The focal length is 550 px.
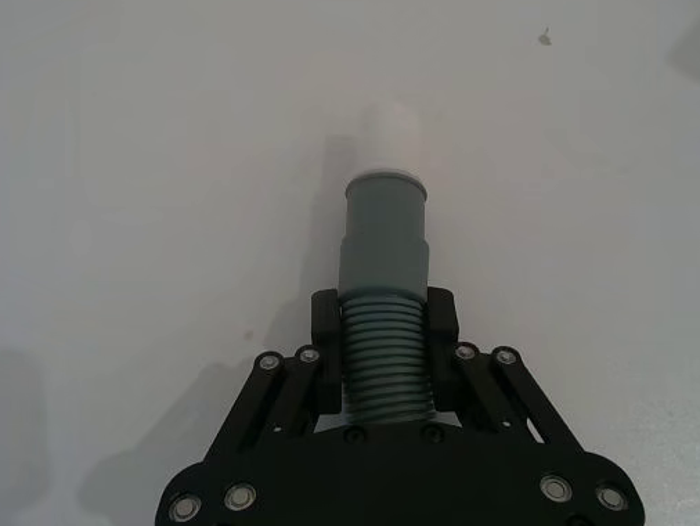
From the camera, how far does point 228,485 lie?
0.360 ft

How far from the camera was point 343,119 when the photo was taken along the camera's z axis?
0.230 meters

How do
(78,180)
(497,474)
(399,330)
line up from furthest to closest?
(78,180), (399,330), (497,474)

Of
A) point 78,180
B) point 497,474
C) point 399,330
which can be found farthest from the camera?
point 78,180

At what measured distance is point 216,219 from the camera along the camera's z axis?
211 millimetres

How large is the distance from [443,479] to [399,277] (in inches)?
2.59

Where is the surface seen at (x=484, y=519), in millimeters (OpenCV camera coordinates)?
(25, 48, 102)

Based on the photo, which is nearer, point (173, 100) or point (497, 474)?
point (497, 474)

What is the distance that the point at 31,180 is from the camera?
22.0 centimetres

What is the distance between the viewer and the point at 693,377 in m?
0.174

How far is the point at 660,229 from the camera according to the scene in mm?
198

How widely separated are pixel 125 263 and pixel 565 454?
0.162 metres

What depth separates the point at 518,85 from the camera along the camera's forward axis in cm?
22.6

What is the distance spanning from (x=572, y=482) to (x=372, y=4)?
0.734 ft

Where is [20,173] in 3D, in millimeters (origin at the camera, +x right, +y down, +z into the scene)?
(-134, -36, 222)

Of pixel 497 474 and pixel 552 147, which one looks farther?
pixel 552 147

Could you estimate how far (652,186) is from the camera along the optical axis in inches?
8.10

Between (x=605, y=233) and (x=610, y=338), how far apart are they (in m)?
0.040

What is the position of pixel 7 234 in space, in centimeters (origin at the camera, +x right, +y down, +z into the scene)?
(-13.1, -1.1, 21.0)

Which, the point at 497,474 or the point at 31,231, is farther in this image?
the point at 31,231

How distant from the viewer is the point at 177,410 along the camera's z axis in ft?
0.597

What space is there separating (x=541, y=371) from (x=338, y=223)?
9.1 centimetres

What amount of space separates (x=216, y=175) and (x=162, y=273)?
0.045m
